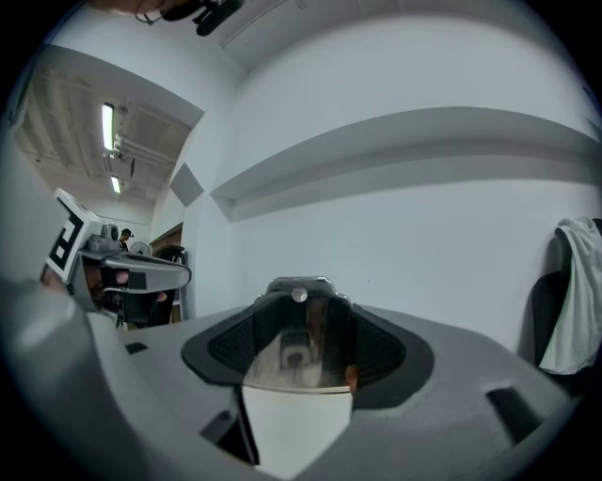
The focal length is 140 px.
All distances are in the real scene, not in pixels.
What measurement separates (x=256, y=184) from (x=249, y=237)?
0.915 ft

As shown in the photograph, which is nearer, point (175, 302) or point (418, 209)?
point (418, 209)

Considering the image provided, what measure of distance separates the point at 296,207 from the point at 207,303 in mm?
706

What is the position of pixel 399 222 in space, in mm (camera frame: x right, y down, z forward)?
(302, -46, 390)

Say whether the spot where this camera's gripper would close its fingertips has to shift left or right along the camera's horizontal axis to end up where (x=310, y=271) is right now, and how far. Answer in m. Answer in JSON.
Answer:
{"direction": "right", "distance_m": 0.040}

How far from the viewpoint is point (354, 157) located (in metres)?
0.486

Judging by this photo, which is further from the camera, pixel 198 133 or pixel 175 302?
pixel 175 302

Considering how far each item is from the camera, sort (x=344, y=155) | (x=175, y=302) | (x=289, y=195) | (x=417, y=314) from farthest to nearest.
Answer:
(x=175, y=302) → (x=289, y=195) → (x=344, y=155) → (x=417, y=314)

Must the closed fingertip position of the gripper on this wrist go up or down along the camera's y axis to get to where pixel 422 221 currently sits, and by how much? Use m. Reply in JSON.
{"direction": "up", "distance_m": 0.101}

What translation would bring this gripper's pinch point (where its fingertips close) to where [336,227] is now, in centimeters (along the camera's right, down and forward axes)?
(12.9, -8.6, 39.0)

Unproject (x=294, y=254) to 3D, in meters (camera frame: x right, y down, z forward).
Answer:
(-0.029, 0.069, 0.570)

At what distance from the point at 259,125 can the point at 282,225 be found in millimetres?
502

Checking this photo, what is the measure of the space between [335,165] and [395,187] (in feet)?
0.809

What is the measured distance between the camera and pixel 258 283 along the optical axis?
654 millimetres

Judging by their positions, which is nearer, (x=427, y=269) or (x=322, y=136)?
(x=427, y=269)

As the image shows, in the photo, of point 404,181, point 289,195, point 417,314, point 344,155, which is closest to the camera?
point 417,314

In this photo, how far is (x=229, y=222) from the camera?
32.84 inches

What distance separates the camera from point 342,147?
44.0 centimetres

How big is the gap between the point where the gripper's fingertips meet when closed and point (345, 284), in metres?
0.390

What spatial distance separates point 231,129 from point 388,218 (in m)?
1.024

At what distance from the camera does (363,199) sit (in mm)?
459

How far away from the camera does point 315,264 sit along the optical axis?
0.518 metres

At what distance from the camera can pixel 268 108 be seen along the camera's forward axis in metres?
0.551

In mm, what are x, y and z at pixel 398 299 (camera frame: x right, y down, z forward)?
(290, 188, 359)

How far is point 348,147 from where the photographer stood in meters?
0.438

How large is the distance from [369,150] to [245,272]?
79.3 cm

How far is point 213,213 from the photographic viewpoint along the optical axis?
0.749m
